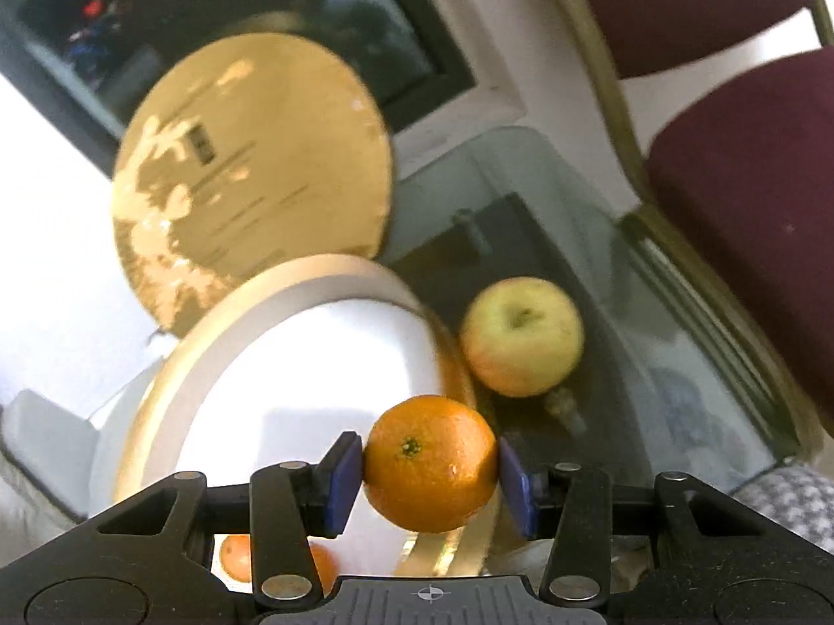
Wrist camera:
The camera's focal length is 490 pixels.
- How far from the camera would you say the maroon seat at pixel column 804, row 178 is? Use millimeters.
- 309 mm
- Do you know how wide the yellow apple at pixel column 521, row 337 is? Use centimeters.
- 7.7 cm
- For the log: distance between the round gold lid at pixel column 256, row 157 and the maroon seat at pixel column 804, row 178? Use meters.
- 0.512 m
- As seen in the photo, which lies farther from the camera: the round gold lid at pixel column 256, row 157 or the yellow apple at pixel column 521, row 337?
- the round gold lid
